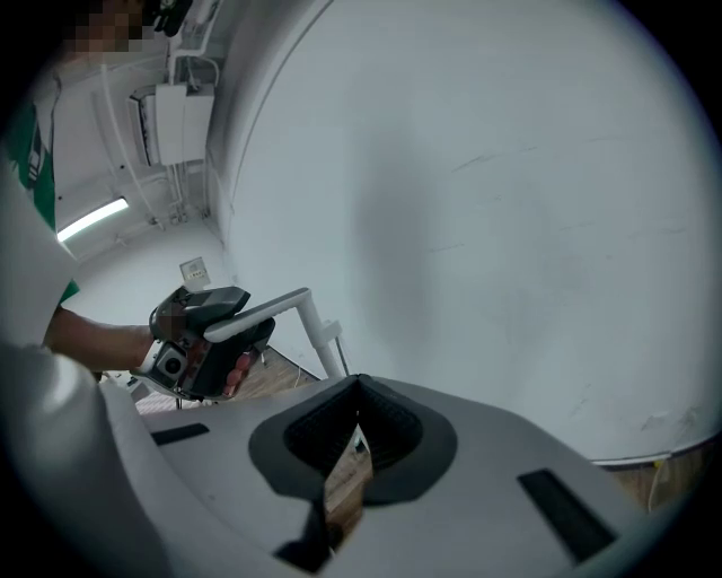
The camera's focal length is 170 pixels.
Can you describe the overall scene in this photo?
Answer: A fisheye view shows a room with a large plain white wall, pipes and a lit tube light on the ceiling, and a wood-look floor. A person's arm reaches in from the left, with a grey and black device on the hand near a pale bent bar. A pale grey surface with dark parts fills the bottom of the view.
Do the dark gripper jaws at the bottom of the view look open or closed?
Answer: Closed or nearly closed, with the tips together
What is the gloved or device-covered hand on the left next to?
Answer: A pale, bent arm-like bar
which one closer to camera, the spot at [395, 332] or the point at pixel [266, 307]?
Answer: point at pixel [266, 307]
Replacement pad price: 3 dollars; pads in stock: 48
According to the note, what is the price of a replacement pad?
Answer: A replacement pad costs 3 dollars.
Depth reading at the spot at [394, 365] in centimetres? Just the number.
Answer: 69.5
